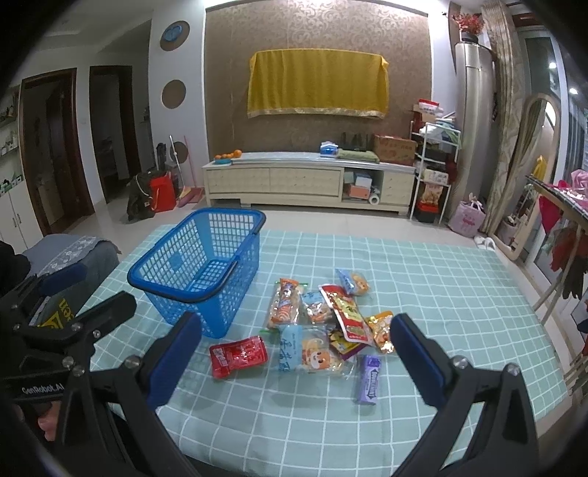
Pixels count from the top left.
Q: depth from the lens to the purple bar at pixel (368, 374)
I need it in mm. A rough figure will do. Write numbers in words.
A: two hundred seventy-five millimetres
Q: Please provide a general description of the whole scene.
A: A black gripper is positioned over a table on which a plastic basket stands beside a group of colourful packets. Behind the table is a room with a long low cabinet, a wheeled shelf rack and a tall metallic cylinder. Dark-framed doorways are visible on the left, and a curtain hangs on the right.
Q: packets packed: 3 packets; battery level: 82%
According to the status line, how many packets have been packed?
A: 3 packets
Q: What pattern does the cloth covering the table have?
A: The cloth has a checked pattern of pale lines.
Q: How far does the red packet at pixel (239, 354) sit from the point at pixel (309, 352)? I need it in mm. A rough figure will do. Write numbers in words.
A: one hundred seventeen millimetres
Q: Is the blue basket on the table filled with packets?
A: No, the blue basket appears to be empty.
